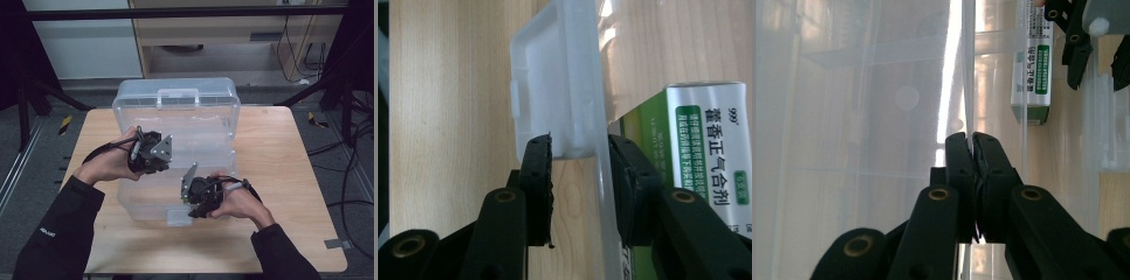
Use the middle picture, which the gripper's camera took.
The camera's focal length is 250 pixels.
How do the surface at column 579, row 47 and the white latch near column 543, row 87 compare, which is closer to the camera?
the surface at column 579, row 47

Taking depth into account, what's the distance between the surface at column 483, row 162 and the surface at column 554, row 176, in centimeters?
5.1 cm

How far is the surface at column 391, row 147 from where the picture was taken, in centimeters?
17.8 cm

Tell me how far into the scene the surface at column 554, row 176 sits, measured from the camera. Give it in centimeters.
18.2 cm

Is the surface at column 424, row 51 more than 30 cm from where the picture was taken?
no

